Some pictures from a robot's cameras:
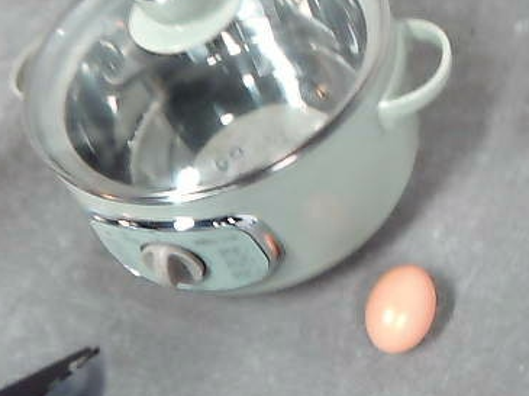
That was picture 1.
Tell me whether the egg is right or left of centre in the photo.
Right.
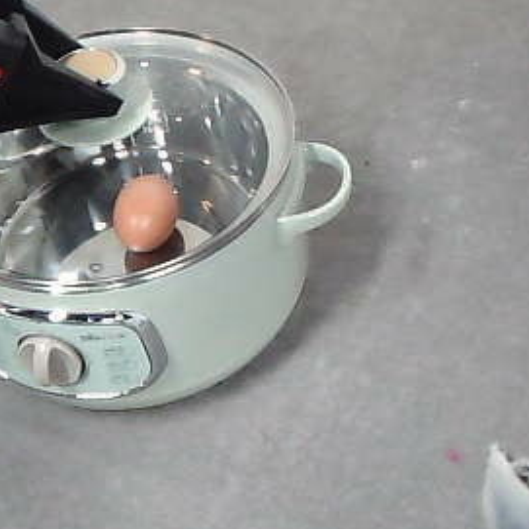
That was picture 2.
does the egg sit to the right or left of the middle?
Left.
